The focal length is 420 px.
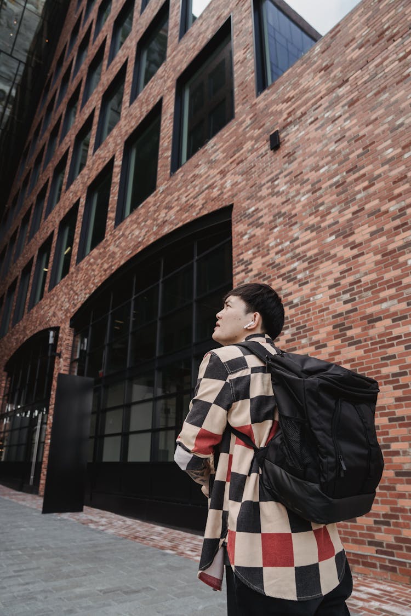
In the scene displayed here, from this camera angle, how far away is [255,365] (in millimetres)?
1475

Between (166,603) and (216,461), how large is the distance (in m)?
2.70

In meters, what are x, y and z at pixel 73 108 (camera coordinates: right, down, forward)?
(-6.33, -9.55, 19.97)

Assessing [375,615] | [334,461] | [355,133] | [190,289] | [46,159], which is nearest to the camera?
[334,461]

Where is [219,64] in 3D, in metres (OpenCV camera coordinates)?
(0.32, -5.57, 9.55)

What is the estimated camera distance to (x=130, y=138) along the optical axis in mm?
12508

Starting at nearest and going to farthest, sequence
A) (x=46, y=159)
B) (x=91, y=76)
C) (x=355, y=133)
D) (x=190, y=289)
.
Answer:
(x=355, y=133) → (x=190, y=289) → (x=91, y=76) → (x=46, y=159)

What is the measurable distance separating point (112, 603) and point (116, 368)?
7.64 metres

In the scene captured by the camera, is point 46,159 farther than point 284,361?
Yes

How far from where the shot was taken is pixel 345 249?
17.7 ft

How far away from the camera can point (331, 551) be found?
4.39 ft

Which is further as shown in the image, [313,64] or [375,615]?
[313,64]

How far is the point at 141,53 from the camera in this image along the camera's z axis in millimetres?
13594

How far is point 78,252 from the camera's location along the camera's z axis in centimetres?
1417

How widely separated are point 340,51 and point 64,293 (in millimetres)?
11474

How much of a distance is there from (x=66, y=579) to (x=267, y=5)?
1026 cm

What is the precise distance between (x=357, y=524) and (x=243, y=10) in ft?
31.2

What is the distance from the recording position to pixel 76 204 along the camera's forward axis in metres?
15.7

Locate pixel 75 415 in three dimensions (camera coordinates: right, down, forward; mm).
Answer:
(-3036, 2518, 9734)

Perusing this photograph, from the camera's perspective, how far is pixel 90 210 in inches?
577

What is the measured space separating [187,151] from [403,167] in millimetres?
6079

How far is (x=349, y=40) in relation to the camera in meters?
6.08

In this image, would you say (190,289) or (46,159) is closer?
(190,289)
